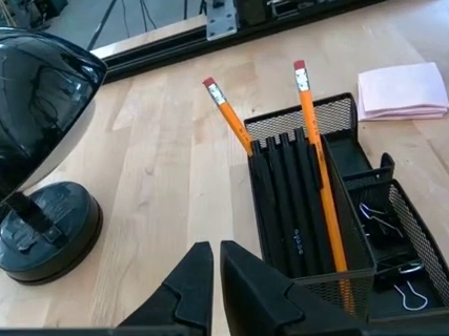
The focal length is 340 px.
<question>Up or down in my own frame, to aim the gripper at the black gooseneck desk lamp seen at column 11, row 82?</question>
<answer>up</answer>
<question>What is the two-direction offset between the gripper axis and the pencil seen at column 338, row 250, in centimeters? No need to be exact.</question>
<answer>right: 8, down: 5</answer>
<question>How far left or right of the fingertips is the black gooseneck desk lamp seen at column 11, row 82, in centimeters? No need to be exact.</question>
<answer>left: 12</answer>
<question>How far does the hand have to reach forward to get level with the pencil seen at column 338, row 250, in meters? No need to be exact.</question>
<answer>0.08</answer>
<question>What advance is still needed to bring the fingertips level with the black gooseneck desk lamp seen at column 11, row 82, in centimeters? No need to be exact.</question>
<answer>12</answer>
